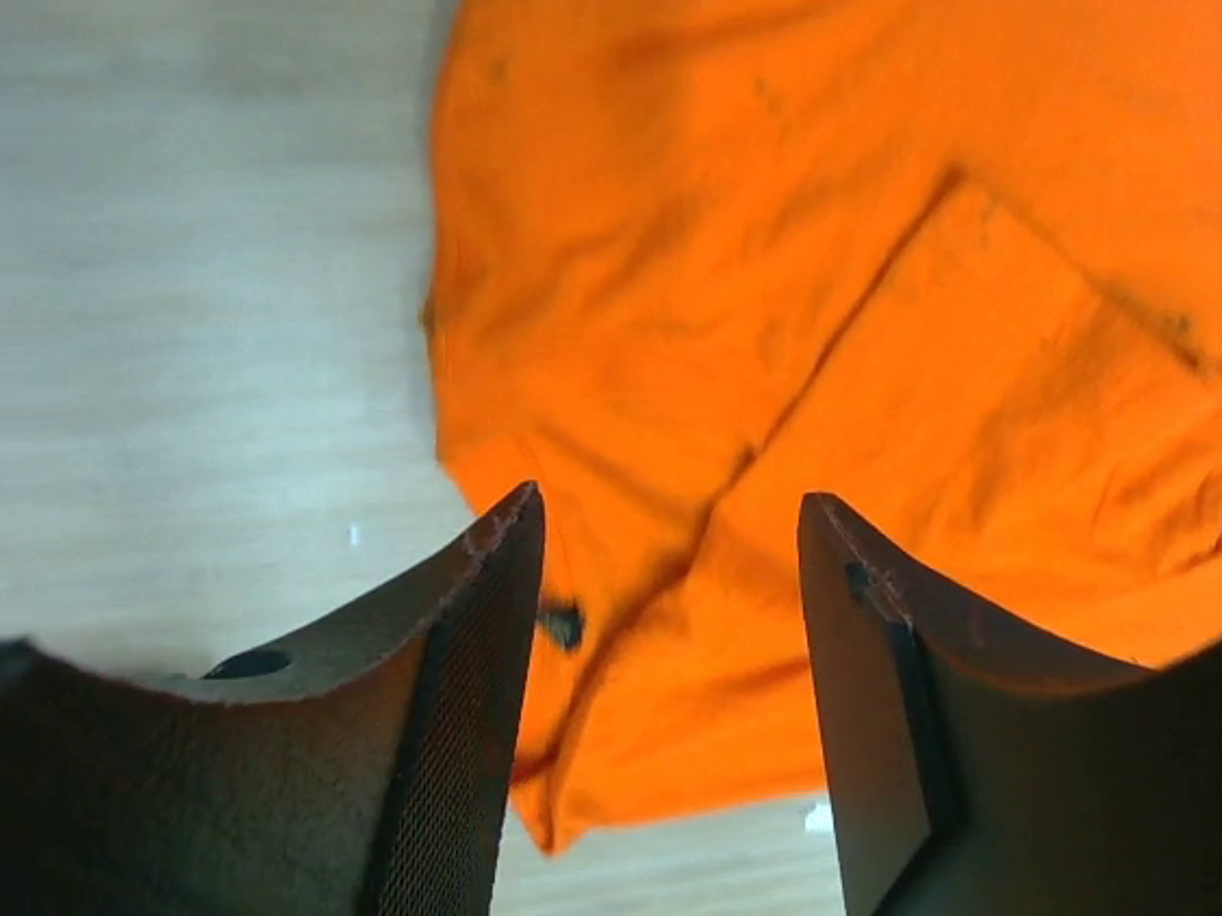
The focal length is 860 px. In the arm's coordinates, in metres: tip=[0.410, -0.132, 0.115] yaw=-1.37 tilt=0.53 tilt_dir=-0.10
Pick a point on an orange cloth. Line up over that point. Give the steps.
Orange cloth: at (912, 222)
Spot straight below the gripper: (618, 338)
Gap right in the image: about 0.085 m
Gap up in the image: about 0.030 m
Image right, in the arm's axes = (cos(yaw), sin(yaw)) = (cos(-1.37), sin(-1.37)) = (0.199, -0.980)
Image up, in the arm's axes = (-sin(yaw), cos(yaw)) = (0.980, 0.199)
Move = gap right * image right + gap up * image up = 0.085 * (0.199, -0.980) + 0.030 * (0.980, 0.199) = (0.046, -0.077) m
Goal = tip + move = (0.410, -0.132) + (0.046, -0.077) = (0.456, -0.209) m
Distance to move = sqrt(0.046^2 + (-0.077)^2) = 0.090 m
Lined up before moving (within 0.02 m)? 0.090 >= 0.02, so no
